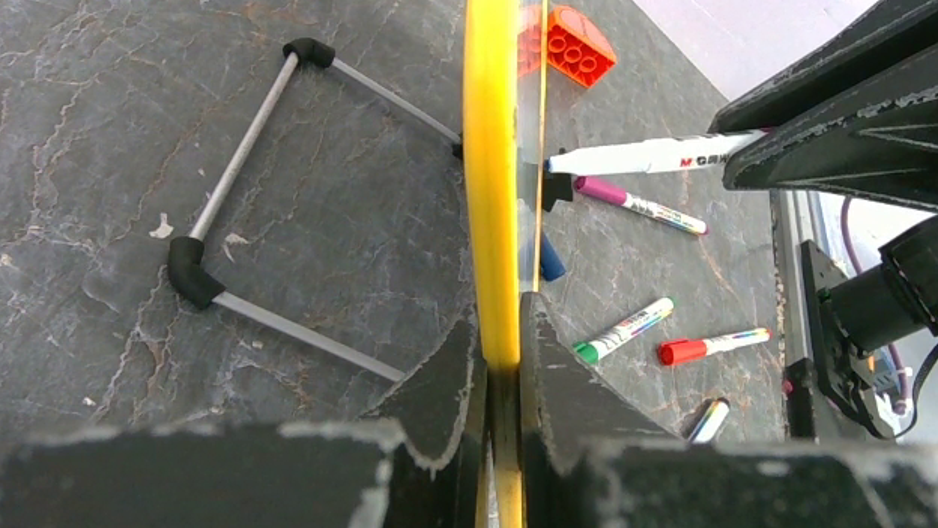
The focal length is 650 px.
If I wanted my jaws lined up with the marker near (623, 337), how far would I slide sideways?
I'd say 2.4 inches to the right.
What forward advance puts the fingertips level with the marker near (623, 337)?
Roughly 3.8 inches.
